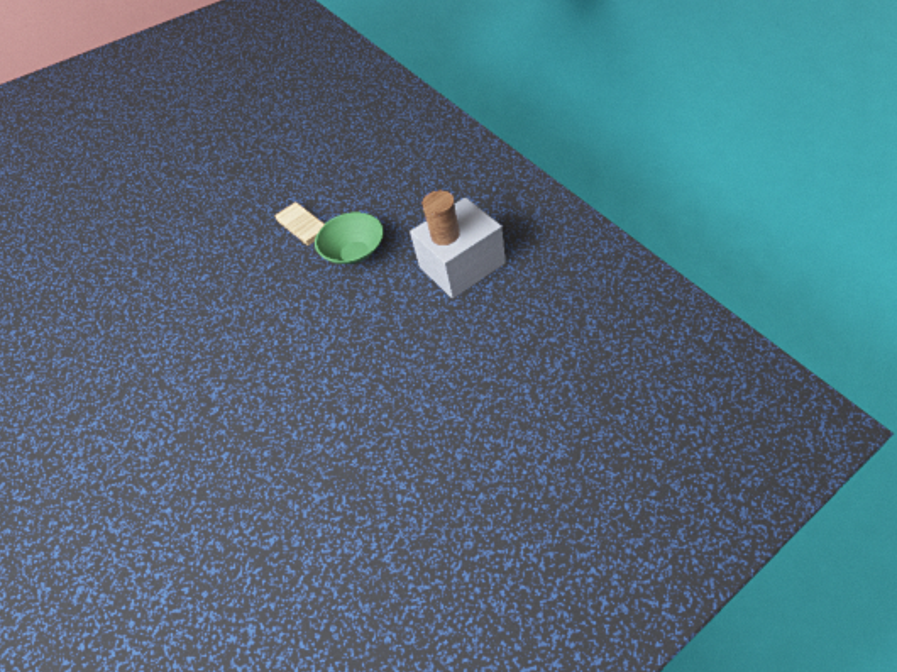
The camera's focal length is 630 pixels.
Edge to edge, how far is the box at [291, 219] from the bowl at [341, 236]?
2.6 cm
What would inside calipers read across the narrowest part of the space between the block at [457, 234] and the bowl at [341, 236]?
5.2 cm
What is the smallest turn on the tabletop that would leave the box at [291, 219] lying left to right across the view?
47 degrees
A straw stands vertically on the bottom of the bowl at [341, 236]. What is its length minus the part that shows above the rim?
3.0 cm
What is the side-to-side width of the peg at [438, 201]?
3.7 cm
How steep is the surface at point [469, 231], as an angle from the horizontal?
1 degree
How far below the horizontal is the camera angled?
54 degrees
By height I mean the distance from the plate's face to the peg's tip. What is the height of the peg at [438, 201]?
5.6 cm
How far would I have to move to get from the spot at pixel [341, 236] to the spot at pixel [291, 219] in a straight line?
8.9 cm
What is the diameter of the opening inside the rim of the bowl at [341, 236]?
8.6 cm
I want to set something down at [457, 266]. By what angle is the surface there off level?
89 degrees
